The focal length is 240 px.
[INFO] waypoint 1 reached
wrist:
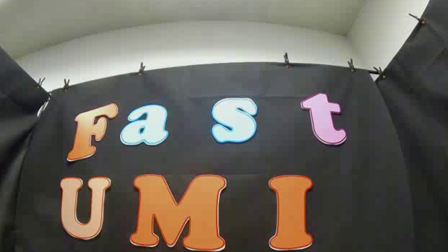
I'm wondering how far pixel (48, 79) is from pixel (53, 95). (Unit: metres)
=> 1.048 meters or so.
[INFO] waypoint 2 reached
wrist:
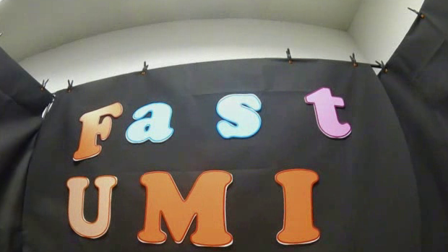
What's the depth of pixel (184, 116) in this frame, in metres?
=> That's 1.034 meters.
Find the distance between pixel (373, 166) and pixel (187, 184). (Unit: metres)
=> 0.719 meters or so.
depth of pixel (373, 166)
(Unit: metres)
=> About 0.777 meters.
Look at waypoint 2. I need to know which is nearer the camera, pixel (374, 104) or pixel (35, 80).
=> Pixel (374, 104) is closer.
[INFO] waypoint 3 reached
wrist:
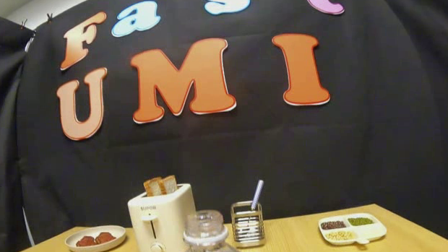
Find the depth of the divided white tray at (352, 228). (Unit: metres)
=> The divided white tray at (352, 228) sits about 0.409 meters away.
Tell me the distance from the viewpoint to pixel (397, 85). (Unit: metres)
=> Roughly 0.660 meters from the viewpoint.
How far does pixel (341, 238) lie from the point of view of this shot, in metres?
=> 0.376 meters from the camera.
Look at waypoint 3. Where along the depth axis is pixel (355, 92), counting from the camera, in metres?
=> I'd say 0.681 meters.
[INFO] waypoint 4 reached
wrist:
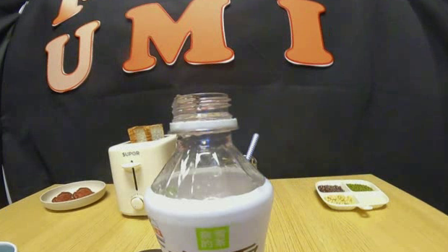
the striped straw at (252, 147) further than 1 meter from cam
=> no
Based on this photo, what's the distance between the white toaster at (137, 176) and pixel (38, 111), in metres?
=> ~0.745 meters
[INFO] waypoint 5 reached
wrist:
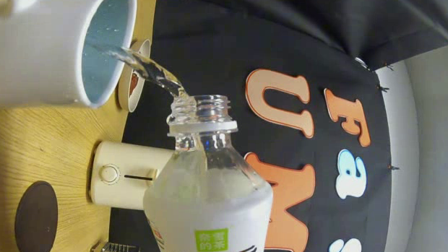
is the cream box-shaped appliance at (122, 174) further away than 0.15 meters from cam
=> yes
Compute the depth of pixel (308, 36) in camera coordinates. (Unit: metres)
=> It's 1.166 meters away.
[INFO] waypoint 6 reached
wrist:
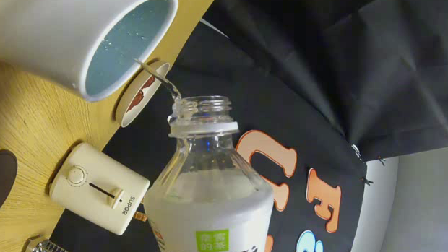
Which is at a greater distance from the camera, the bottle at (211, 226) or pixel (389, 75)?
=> Pixel (389, 75) is further away.
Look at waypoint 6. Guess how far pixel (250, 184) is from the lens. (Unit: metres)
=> Somewhere near 0.088 meters.
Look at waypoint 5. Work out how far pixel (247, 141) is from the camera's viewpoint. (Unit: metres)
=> Maybe 0.766 meters.
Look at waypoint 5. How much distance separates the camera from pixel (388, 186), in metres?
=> Approximately 1.086 meters.
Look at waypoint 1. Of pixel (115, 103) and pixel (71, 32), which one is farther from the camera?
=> Pixel (71, 32) sits farther back.
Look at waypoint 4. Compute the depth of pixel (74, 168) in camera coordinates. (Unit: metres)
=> Around 0.746 meters.
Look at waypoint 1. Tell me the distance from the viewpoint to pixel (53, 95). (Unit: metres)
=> 1.370 meters or so.
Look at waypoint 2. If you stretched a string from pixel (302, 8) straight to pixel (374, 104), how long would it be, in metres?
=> Roughly 1.774 meters in a straight line.
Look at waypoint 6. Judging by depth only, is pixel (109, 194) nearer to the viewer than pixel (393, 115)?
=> yes
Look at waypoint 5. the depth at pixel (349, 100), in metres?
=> About 1.123 meters from the camera.
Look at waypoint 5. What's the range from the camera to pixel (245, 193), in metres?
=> It's about 0.083 meters away.
